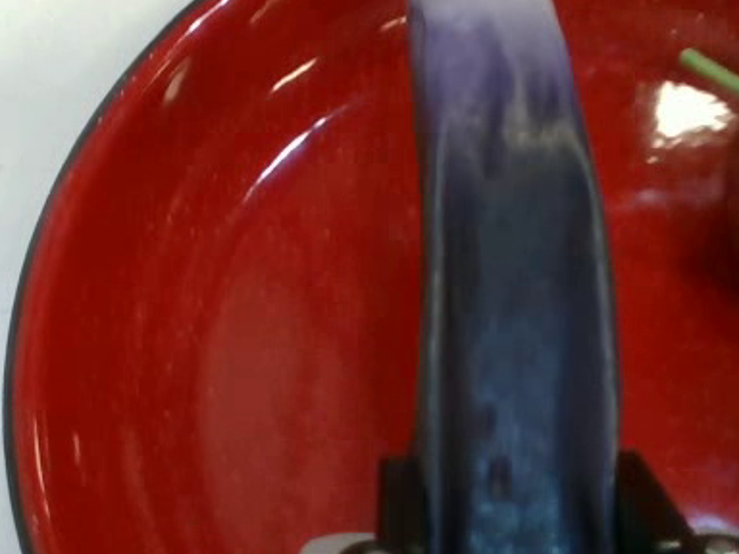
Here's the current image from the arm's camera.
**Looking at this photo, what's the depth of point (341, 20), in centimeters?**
29.8cm

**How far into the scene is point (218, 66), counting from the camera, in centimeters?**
28.8cm

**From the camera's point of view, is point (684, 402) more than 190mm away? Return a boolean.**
True

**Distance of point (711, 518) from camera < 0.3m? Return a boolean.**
True

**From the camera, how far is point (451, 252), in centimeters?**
16.8cm

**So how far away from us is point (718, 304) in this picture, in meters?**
0.276m

